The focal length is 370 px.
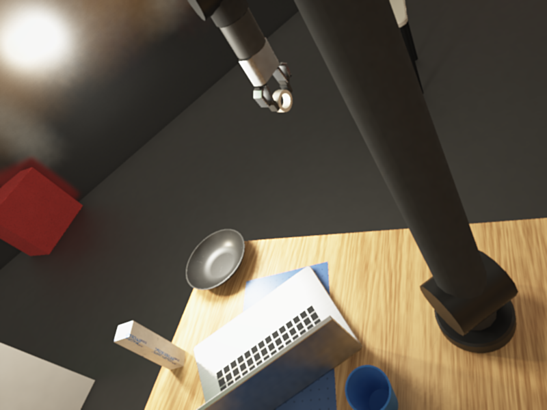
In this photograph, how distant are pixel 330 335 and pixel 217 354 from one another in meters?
0.376

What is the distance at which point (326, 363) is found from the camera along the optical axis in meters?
0.670

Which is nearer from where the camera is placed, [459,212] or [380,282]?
[459,212]

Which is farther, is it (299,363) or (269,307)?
(269,307)

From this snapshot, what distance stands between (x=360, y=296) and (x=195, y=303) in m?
0.461

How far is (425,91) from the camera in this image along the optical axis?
2.129 meters

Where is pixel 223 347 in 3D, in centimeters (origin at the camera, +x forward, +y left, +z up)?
(85.9, 11.7, -33.1)

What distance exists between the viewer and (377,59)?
1.061ft

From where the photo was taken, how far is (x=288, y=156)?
238.6cm

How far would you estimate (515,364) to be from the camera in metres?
0.582

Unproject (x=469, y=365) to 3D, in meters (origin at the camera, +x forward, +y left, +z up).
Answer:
(0.612, -0.324, -0.265)

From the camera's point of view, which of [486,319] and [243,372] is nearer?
[486,319]

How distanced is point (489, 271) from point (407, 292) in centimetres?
21.7

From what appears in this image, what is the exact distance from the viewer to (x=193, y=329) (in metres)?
0.954

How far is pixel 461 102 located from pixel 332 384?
175.2 cm

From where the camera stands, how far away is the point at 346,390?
59.8 cm

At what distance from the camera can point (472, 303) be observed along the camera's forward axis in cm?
53.8
